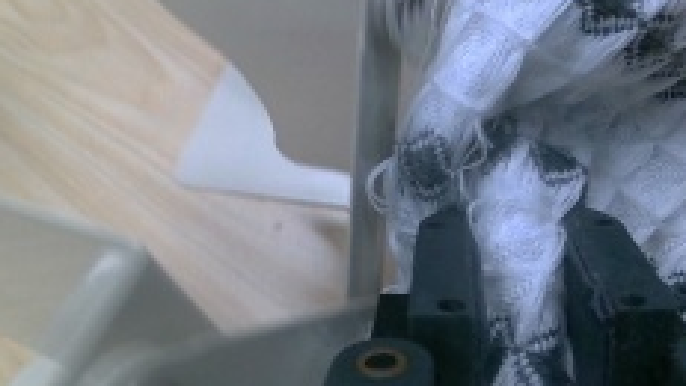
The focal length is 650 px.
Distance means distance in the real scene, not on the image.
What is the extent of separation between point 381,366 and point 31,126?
27.9 centimetres

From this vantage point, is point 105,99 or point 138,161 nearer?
point 138,161

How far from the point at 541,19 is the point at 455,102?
0.02m

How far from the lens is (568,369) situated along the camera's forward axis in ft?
0.30

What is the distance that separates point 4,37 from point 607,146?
319 millimetres

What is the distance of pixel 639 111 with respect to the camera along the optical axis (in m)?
0.12

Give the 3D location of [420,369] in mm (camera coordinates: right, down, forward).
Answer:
(9, 20, 70)

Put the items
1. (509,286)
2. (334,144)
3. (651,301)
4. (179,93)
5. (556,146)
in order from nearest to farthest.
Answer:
(651,301) → (509,286) → (556,146) → (334,144) → (179,93)

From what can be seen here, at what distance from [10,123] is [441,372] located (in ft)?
0.95

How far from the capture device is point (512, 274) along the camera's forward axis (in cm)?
9.8

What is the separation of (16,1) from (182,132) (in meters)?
0.14

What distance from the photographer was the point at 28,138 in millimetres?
308

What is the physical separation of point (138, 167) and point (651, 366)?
246mm

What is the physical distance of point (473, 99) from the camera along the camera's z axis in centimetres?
10.2

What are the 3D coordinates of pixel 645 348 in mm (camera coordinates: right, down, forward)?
(37, 19, 74)

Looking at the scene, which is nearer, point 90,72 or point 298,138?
point 298,138

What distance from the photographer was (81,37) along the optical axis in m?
0.34

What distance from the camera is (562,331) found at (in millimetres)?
92

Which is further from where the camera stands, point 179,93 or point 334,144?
point 179,93

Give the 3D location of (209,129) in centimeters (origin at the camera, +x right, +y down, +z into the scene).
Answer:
(-5.5, -2.7, 28.9)

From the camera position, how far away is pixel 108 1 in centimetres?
35.2

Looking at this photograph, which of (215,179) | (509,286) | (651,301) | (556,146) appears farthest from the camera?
(215,179)

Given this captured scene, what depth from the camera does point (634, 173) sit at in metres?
0.12
